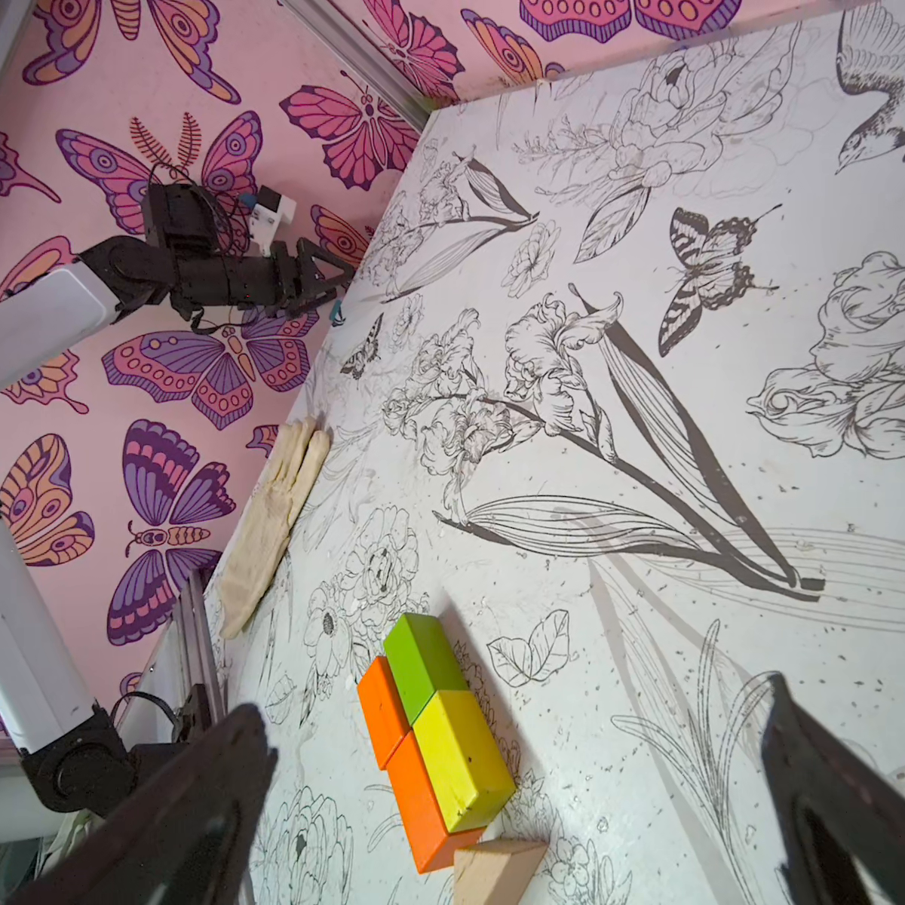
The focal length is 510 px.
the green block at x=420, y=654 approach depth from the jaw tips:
17.2 centimetres
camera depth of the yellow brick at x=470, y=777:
26.8 centimetres
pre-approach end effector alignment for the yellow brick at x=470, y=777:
left 2.2 centimetres, down 17.8 centimetres
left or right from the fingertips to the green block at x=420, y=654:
left
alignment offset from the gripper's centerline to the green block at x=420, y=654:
left 5.9 centimetres, down 17.0 centimetres
